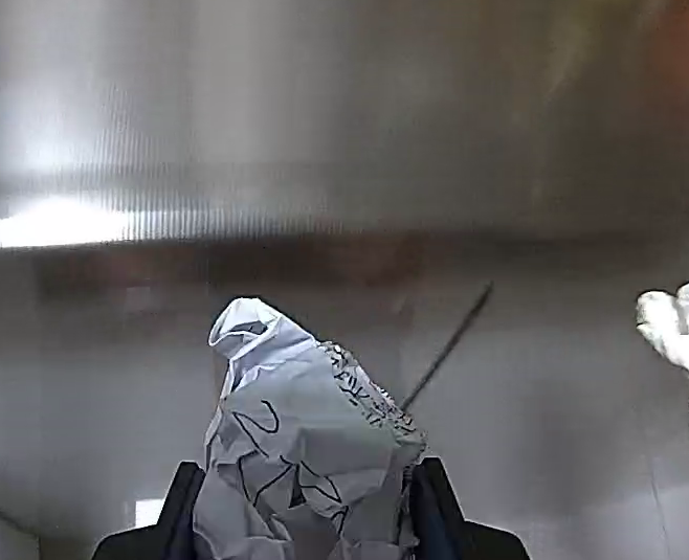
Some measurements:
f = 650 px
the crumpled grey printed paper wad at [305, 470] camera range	10.6 centimetres
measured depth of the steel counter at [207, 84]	20.4 centimetres
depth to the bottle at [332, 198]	can't see any bottle
